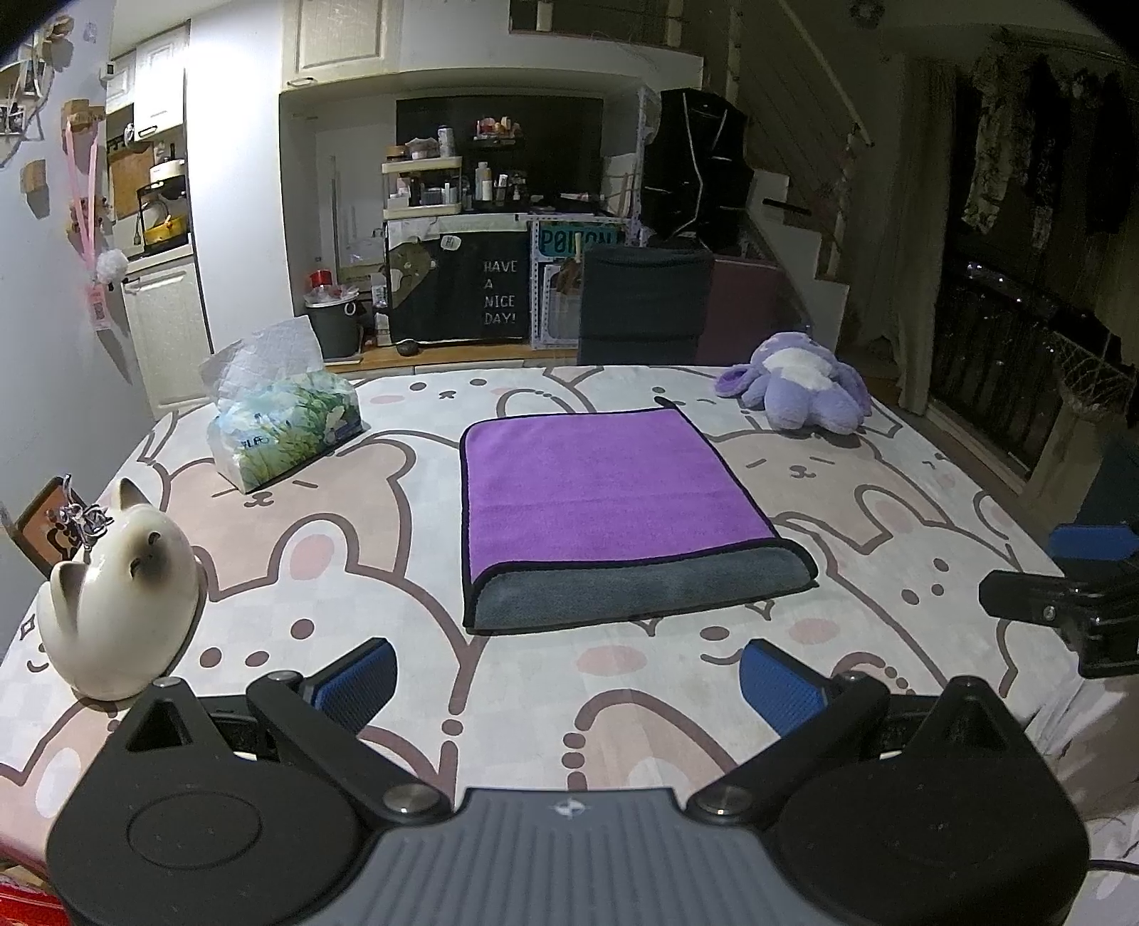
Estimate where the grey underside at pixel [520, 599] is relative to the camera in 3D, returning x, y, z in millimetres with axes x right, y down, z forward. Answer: -35, 57, 387
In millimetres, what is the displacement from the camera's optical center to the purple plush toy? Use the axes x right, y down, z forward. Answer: 309, -197, 666
